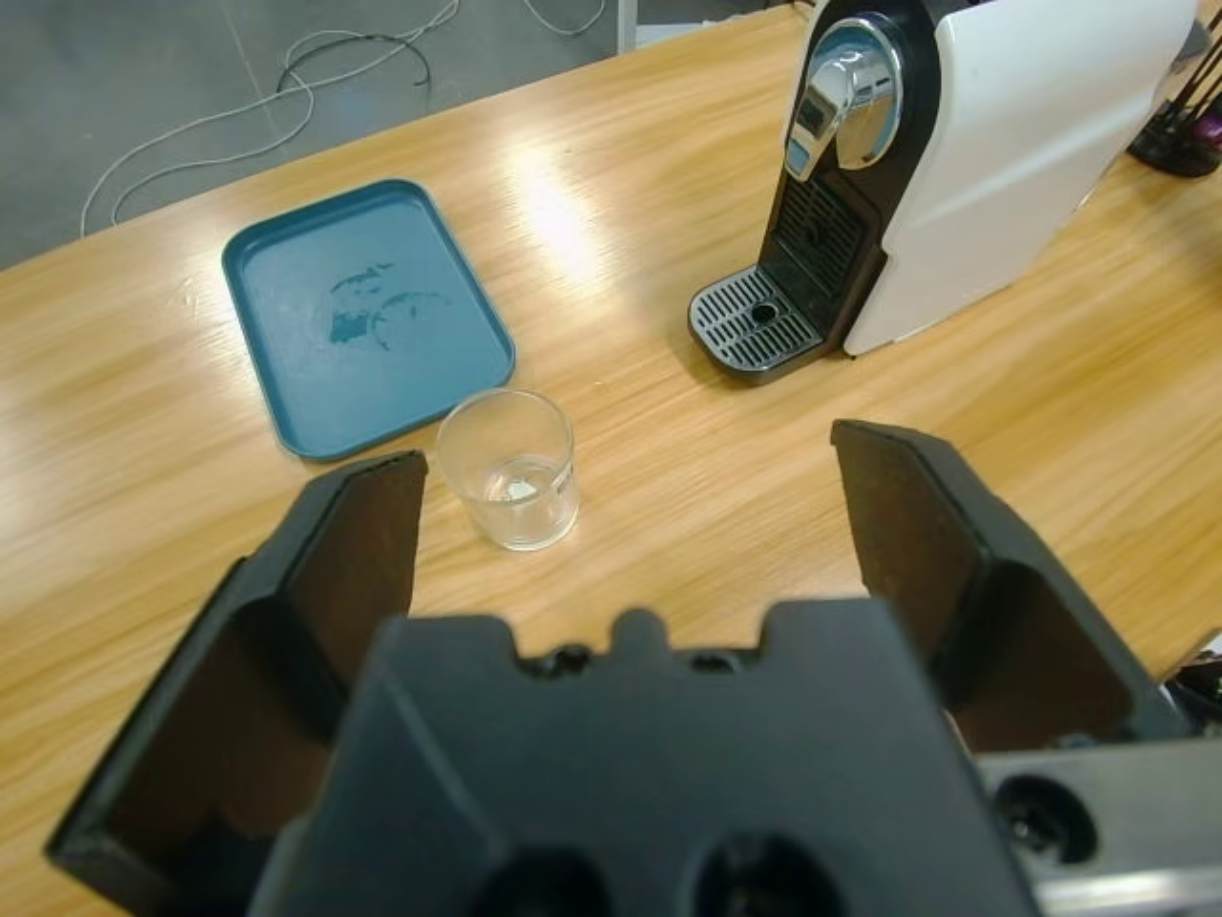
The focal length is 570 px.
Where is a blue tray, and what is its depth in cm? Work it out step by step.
Position in the image: (371, 325)
Endpoints: (252, 358), (470, 271)
Span in the image = √((470 - 252)² + (358 - 271)²) = 235 px
Actual span ≈ 17.2 cm
Distance = focal length · actual span / span in the image = 570 · 17.2 / 235 = 41.7 cm
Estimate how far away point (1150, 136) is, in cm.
51.3
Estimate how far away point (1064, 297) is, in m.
0.45
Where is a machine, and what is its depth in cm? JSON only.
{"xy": [957, 125], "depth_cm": 25.8}
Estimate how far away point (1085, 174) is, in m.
0.35
